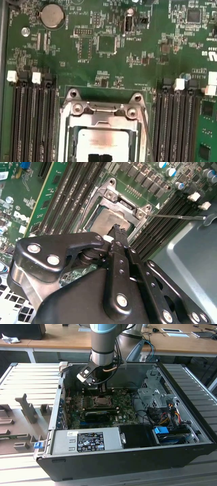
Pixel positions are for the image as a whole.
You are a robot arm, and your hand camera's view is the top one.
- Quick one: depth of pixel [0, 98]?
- Depth: 18.1 centimetres.
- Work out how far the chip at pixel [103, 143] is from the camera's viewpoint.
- Estimated at 18.2 centimetres.
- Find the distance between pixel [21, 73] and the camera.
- Pixel [21, 73] sits about 16.8 centimetres away.
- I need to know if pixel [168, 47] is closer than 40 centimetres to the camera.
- yes
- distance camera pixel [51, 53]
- Somewhere near 18.7 centimetres.
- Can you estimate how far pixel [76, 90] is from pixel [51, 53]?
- Just about 3.9 centimetres.
